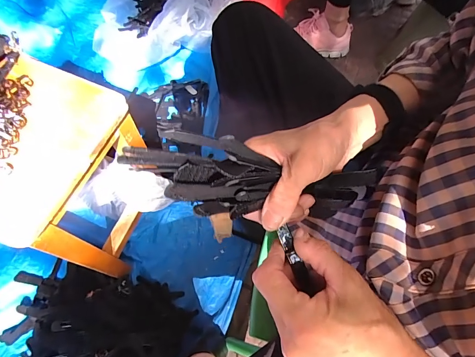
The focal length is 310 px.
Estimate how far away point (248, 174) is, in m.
0.22
